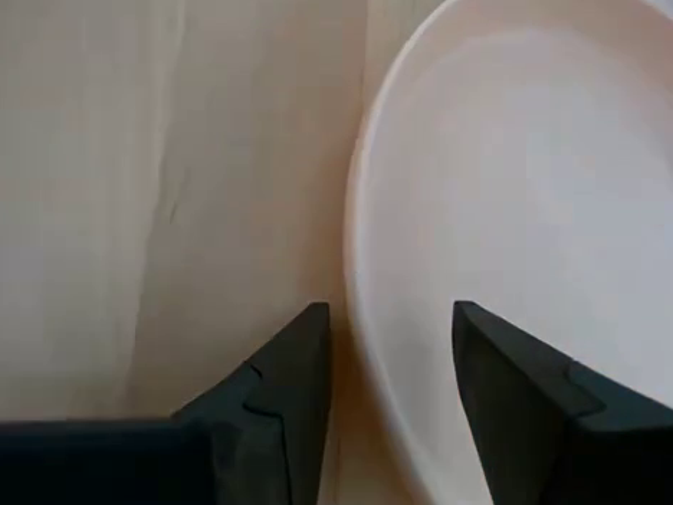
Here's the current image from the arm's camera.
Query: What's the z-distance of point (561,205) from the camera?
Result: Point (561,205) sits about 14.6 cm away.
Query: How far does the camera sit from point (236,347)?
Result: 9.8 cm, roughly.
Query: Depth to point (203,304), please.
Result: About 9.7 cm from the camera.
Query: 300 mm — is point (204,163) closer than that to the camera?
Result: yes
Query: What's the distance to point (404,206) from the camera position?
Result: Around 12.2 cm.
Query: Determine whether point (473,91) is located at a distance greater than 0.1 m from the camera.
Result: yes
